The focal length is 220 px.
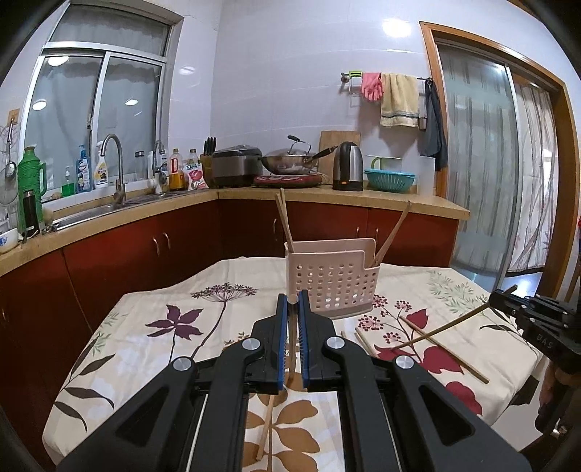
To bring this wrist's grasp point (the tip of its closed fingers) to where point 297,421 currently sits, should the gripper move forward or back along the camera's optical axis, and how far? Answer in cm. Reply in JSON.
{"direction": "forward", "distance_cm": 8.5}

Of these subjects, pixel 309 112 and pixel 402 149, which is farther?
pixel 309 112

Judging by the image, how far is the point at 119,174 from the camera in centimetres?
87.3

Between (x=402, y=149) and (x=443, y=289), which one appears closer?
(x=443, y=289)

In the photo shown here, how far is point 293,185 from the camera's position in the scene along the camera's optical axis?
1030 millimetres

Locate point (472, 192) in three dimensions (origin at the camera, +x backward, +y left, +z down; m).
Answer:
(-1.218, -1.347, -0.386)

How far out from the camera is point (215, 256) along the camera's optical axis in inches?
43.10

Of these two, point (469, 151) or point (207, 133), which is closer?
point (469, 151)

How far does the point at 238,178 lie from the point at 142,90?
3.727 ft

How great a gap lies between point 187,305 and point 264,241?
2.006ft

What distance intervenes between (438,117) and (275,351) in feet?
4.64

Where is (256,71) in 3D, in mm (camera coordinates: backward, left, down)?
(-1304, 273, -1315)

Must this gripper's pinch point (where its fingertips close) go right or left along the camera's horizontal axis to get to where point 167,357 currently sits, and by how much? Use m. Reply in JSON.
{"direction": "left", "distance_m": 0.212}

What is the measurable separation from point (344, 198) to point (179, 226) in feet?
2.23

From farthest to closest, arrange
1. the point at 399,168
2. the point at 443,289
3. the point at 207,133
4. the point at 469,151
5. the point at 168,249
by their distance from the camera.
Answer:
the point at 207,133 > the point at 469,151 > the point at 399,168 > the point at 168,249 > the point at 443,289

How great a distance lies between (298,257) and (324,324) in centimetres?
28.2

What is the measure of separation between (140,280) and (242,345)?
2.681 ft

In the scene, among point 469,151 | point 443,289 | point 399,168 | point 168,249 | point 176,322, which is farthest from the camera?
point 469,151

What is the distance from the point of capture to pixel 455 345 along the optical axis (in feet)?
1.00

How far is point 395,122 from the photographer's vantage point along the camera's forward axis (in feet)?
3.35

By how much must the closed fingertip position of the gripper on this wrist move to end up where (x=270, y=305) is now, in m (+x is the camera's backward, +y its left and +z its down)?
(-0.342, 0.047, 0.100)

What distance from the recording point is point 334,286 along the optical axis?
399 mm

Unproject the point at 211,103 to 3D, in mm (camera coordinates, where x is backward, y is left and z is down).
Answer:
(-1522, 677, -1187)

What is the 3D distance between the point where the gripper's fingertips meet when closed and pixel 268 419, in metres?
0.21

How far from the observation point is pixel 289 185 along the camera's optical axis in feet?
3.38

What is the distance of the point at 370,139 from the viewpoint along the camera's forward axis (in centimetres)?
120.3

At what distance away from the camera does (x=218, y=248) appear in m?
1.11
